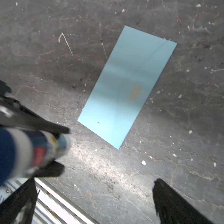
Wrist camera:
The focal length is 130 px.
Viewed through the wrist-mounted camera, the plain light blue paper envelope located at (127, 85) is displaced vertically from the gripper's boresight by 1.7 centimetres up.
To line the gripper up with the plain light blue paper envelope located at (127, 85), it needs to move 7.0 centimetres to the right.
